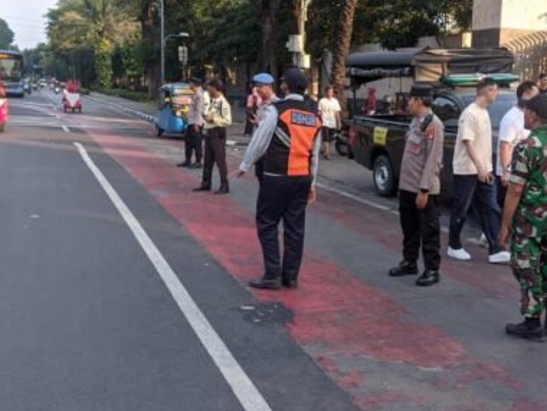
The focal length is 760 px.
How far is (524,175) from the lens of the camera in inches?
207

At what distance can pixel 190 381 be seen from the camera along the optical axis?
4508 millimetres

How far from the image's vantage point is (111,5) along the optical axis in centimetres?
8065

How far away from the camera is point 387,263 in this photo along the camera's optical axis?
771 centimetres

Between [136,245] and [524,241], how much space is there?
169 inches

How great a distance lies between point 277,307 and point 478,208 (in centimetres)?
319

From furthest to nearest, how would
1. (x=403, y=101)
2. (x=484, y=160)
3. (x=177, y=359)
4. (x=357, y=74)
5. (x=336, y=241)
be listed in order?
(x=357, y=74) → (x=403, y=101) → (x=336, y=241) → (x=484, y=160) → (x=177, y=359)

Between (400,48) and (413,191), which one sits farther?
(400,48)

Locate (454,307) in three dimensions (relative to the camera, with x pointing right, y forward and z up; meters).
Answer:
(1.48, 6.13, -0.84)

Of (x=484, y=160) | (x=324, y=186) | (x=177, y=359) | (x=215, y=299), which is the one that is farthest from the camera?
(x=324, y=186)

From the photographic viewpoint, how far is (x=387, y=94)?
91.3 feet

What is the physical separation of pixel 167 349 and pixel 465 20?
1040 inches

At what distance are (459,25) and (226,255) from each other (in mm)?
24023

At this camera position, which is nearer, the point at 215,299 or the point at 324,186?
the point at 215,299

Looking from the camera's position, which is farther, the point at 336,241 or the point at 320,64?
the point at 320,64

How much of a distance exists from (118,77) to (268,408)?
80433mm

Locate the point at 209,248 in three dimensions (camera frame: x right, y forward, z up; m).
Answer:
(-0.67, 8.11, -0.46)

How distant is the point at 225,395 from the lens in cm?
429

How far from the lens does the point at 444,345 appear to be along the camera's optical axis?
520 cm

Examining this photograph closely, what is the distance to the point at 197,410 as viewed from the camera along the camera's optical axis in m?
4.11

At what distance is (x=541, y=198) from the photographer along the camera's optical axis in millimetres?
5232

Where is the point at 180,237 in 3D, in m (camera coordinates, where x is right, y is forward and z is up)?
(-1.03, 8.68, -0.36)

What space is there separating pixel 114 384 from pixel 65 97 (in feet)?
113
